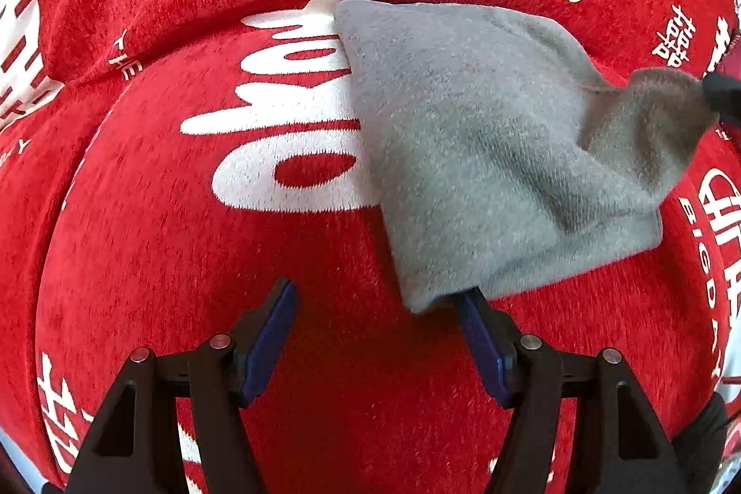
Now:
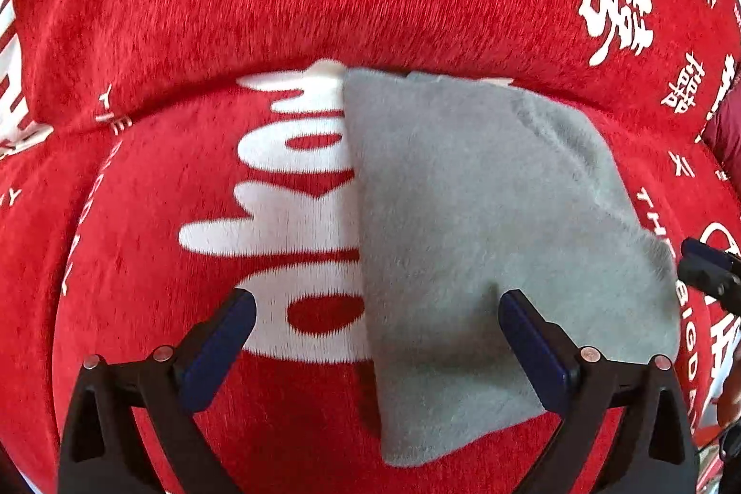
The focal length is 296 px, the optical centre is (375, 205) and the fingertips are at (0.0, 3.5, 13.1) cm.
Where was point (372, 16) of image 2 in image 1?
out of view
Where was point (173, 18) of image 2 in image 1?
out of view
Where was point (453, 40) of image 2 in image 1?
out of view
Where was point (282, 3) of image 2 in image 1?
out of view
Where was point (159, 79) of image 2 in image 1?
[173, 16]
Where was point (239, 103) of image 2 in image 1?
[244, 37]
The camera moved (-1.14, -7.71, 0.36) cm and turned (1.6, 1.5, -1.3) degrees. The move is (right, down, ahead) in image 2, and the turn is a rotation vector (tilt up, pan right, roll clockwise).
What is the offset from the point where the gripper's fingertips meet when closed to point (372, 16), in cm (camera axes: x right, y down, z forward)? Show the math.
In image 1: out of view, so can't triangulate
Depth: about 19.4 cm
Right of the camera: about -0.2 cm
Down from the camera: about -14.5 cm
Offset = (right, down, depth) - fingertips = (-0.2, -14.5, 19.4) - (0.0, 3.5, 13.1) = (-0.2, -18.0, 6.3) cm
Would the fingertips close on that exact spot? no
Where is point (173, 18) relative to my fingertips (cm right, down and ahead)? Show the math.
In image 1: out of view, so can't triangulate
Depth: about 16.4 cm
Right of the camera: about -16.7 cm
Down from the camera: about -15.4 cm
Offset = (right, down, depth) - fingertips = (-16.7, -15.4, 16.4) - (0.0, 3.5, 13.1) = (-16.7, -18.9, 3.3) cm
Would the fingertips close on that exact spot? no
